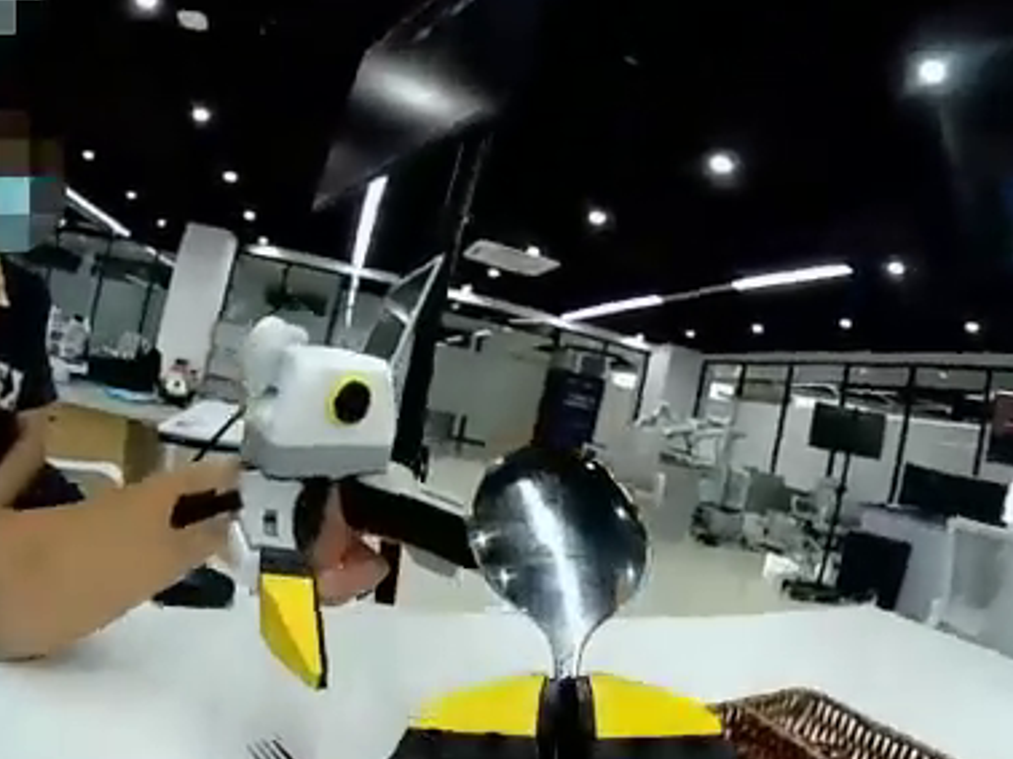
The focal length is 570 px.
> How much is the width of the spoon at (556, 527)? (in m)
0.040
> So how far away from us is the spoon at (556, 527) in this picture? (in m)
0.137
